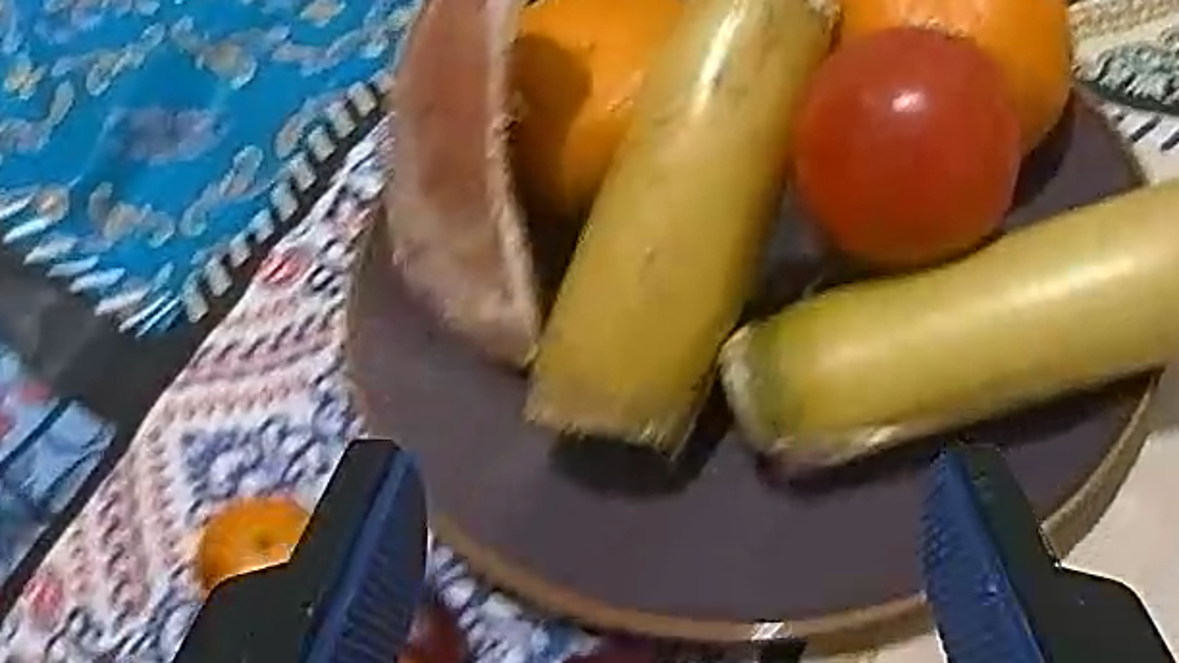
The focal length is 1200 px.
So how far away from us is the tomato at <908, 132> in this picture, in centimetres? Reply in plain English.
The range from the camera to the tomato at <908, 132> is 23 cm.
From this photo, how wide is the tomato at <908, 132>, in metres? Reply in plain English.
The real width of the tomato at <908, 132> is roughly 0.05 m.
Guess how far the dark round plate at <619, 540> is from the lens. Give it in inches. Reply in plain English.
The dark round plate at <619, 540> lies at roughly 9 in from the camera.
